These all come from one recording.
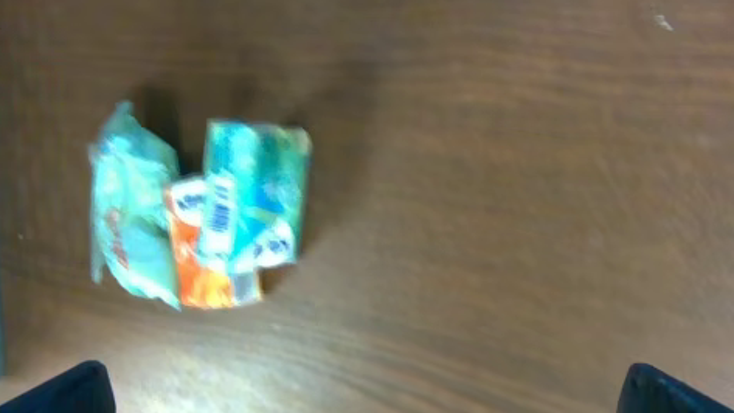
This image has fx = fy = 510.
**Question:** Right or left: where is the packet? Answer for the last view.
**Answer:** Left

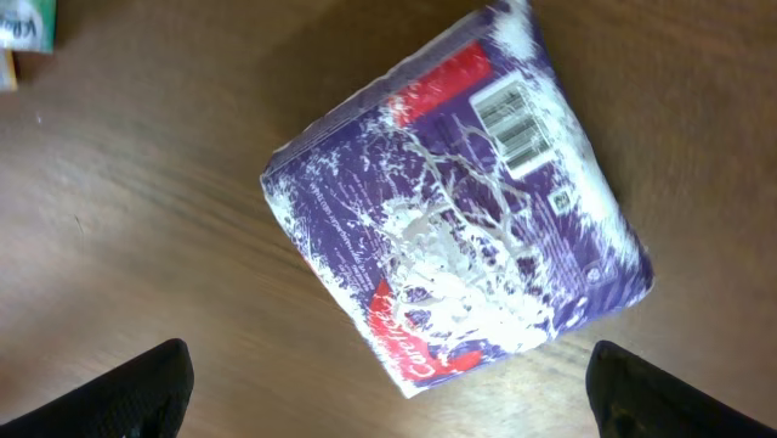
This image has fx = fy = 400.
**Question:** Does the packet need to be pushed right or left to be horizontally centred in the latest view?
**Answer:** Right

